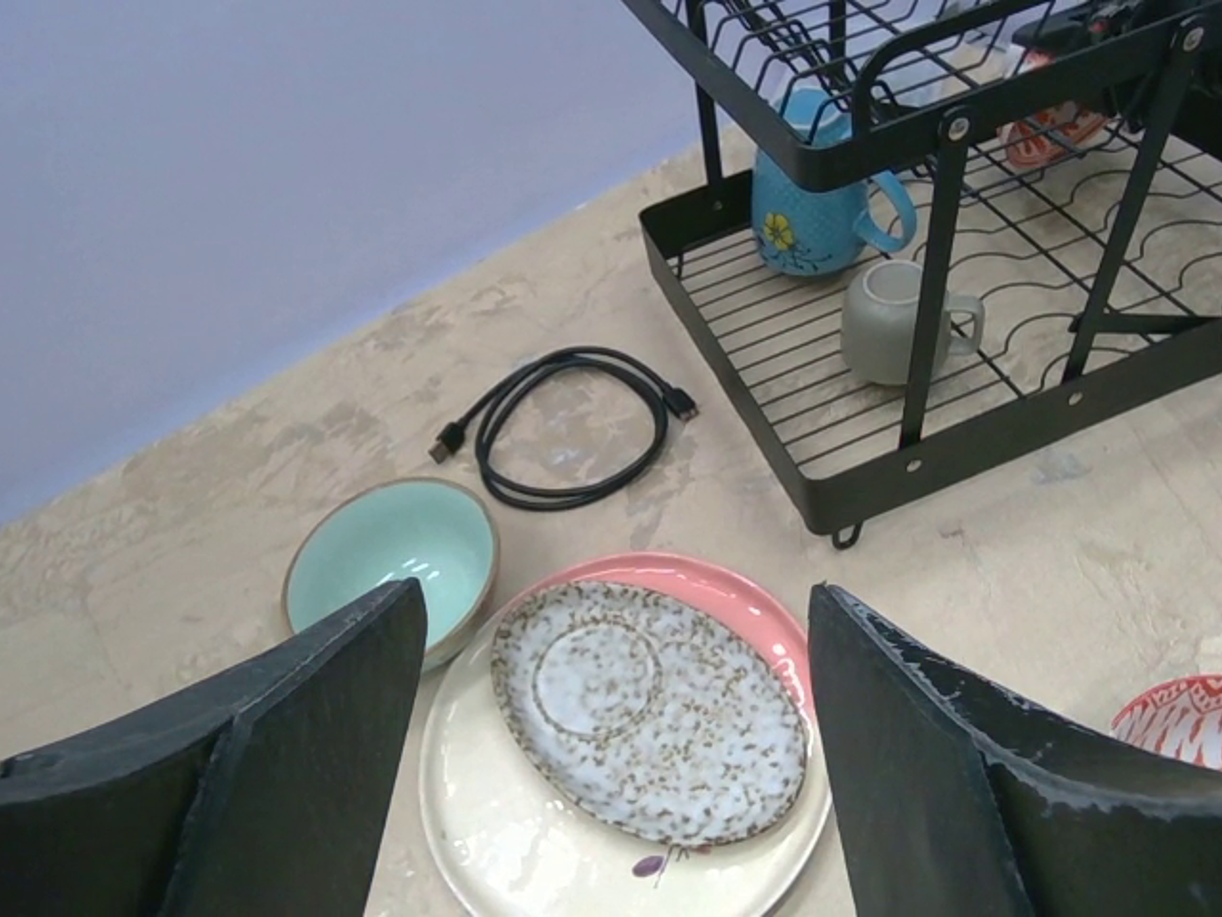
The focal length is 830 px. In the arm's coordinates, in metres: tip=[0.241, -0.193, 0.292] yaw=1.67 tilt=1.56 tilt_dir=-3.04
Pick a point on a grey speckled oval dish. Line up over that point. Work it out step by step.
Grey speckled oval dish: at (652, 717)
Where the gripper would land: below the picture
Error right in the picture ≈ -0.041 m
Error up in the picture ≈ 0.096 m
Picture right, in the arm's axes = (cos(yaw), sin(yaw)) = (cos(1.67), sin(1.67)) = (-0.099, 0.995)
Picture up, in the arm's axes = (-sin(yaw), cos(yaw)) = (-0.995, -0.099)
Move = error right × picture right + error up × picture up = -0.041 × (-0.099, 0.995) + 0.096 × (-0.995, -0.099) = (-0.091, -0.050) m
Goal = tip + move = (0.241, -0.193) + (-0.091, -0.050) = (0.150, -0.243) m
Length of the move = √((-0.091)² + (-0.050)²) = 0.104 m
Lined up to begin with (within 0.02 m)? 0.104 ≥ 0.02, so no
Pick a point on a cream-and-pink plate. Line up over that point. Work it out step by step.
Cream-and-pink plate: at (527, 854)
Where the gripper would land: below the picture
Error right in the picture ≈ -0.102 m
Error up in the picture ≈ 0.037 m
Picture right, in the arm's axes = (cos(yaw), sin(yaw)) = (cos(1.67), sin(1.67)) = (-0.099, 0.995)
Picture up, in the arm's axes = (-sin(yaw), cos(yaw)) = (-0.995, -0.099)
Move = error right × picture right + error up × picture up = -0.102 × (-0.099, 0.995) + 0.037 × (-0.995, -0.099) = (-0.027, -0.105) m
Goal = tip + move = (0.241, -0.193) + (-0.027, -0.105) = (0.214, -0.298) m
Length of the move = √((-0.027)² + (-0.105)²) = 0.108 m
Lined up to begin with (within 0.02 m)? 0.108 ≥ 0.02, so no
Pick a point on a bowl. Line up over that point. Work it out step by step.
Bowl: at (409, 530)
Where the gripper would land: below the picture
Error right in the picture ≈ -0.176 m
Error up in the picture ≈ 0.204 m
Picture right, in the arm's axes = (cos(yaw), sin(yaw)) = (cos(1.67), sin(1.67)) = (-0.099, 0.995)
Picture up, in the arm's axes = (-sin(yaw), cos(yaw)) = (-0.995, -0.099)
Move = error right × picture right + error up × picture up = -0.176 × (-0.099, 0.995) + 0.204 × (-0.995, -0.099) = (-0.186, -0.195) m
Goal = tip + move = (0.241, -0.193) + (-0.186, -0.195) = (0.055, -0.388) m
Length of the move = √((-0.186)² + (-0.195)²) = 0.269 m
Lined up to begin with (within 0.02 m)? 0.269 ≥ 0.02, so no
